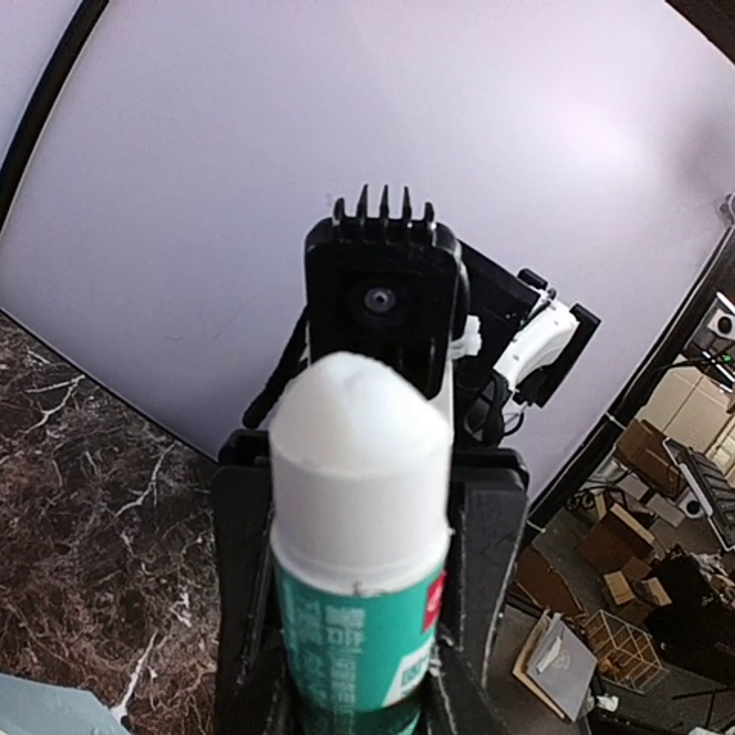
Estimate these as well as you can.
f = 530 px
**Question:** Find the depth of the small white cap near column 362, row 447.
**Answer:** I'd say 5.5 centimetres.

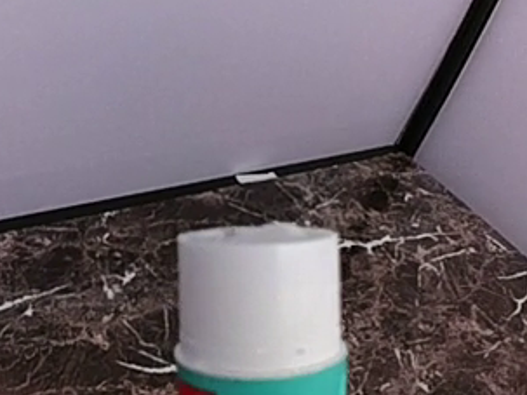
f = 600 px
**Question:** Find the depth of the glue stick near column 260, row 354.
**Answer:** I'd say 6.8 centimetres.

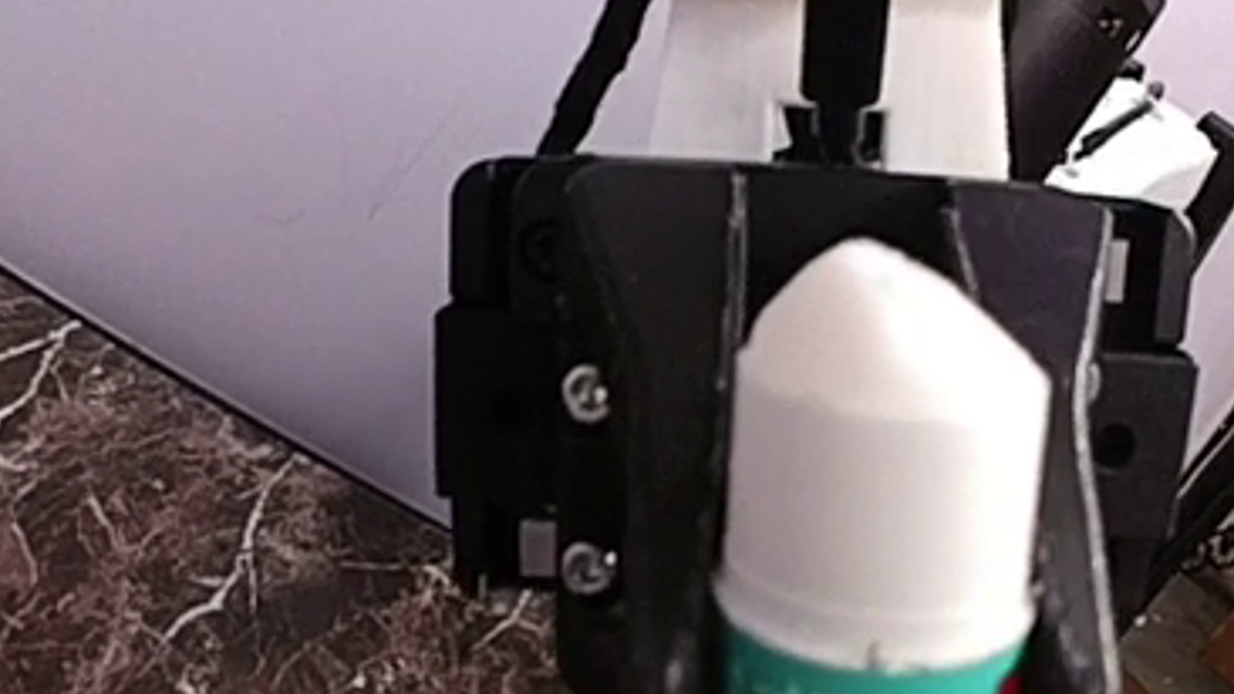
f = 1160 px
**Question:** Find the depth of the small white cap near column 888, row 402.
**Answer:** I'd say 6.7 centimetres.

